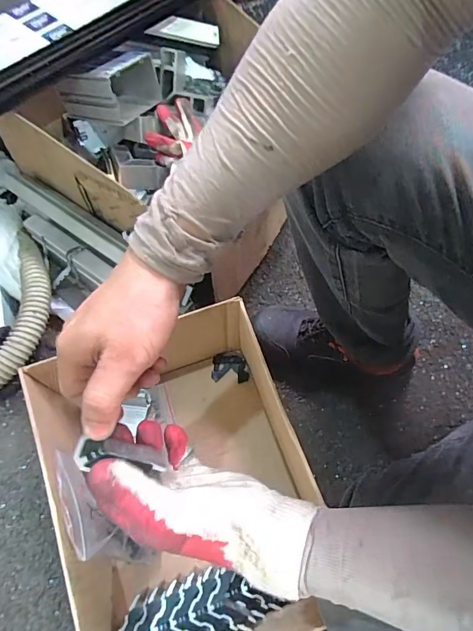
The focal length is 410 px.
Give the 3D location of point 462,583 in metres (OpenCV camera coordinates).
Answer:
(0.138, 0.164, 0.232)

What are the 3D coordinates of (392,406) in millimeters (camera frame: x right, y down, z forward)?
(278, 164, 710)

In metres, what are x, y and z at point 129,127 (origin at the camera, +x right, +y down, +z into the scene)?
(-0.197, -0.346, 0.812)

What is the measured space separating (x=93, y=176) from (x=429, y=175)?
48.4cm

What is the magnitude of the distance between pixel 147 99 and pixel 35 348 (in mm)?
507

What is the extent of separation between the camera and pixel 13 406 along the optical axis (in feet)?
2.323

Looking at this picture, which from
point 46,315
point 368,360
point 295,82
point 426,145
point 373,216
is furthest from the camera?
point 46,315

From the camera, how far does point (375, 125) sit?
27.6 cm

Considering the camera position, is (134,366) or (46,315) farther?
(46,315)

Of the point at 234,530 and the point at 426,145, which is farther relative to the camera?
the point at 426,145

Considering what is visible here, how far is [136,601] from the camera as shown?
1.618 feet

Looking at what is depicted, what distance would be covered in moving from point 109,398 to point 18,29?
65.9cm

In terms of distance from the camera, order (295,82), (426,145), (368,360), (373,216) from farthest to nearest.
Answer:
(368,360) > (373,216) > (426,145) > (295,82)

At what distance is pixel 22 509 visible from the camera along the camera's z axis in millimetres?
629

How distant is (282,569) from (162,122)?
0.745 metres

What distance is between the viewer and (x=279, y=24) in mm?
256

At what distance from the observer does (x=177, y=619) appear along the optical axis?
0.475 meters

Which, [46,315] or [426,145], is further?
[46,315]

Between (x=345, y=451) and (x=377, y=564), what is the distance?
433 millimetres

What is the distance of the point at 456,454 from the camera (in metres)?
0.354

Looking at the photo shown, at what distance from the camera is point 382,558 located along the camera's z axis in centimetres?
25.2

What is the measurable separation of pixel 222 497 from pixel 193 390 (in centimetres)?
41.6

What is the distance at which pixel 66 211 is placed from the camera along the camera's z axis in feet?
2.417
